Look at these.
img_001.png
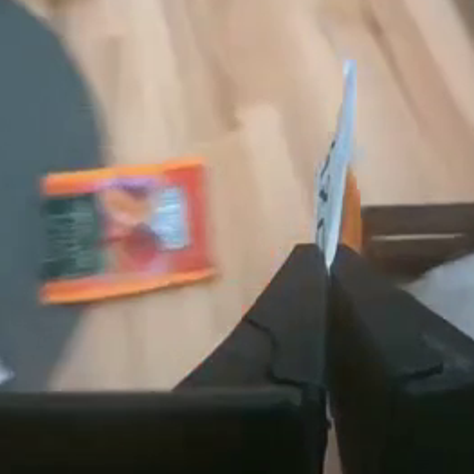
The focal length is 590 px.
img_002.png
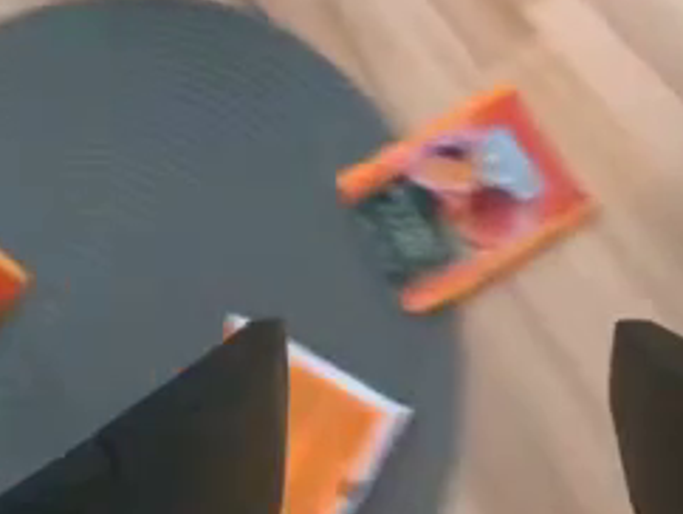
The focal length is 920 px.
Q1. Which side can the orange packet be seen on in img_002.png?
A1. Right.

